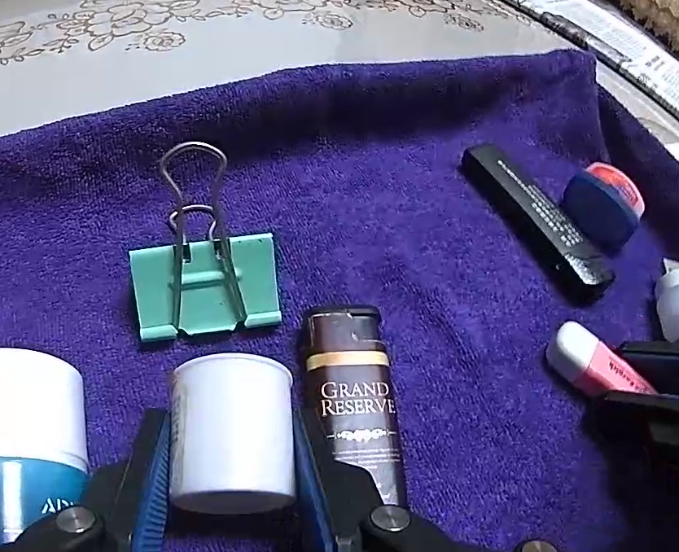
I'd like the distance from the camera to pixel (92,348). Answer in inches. 5.1
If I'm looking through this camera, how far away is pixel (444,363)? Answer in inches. 5.8
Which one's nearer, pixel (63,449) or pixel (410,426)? pixel (63,449)
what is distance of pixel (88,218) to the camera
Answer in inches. 6.0
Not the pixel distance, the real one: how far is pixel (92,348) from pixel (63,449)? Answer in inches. 1.8
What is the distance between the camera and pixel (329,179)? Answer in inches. 7.4
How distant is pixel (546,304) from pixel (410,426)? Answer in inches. 2.8
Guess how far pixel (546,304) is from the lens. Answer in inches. 6.7
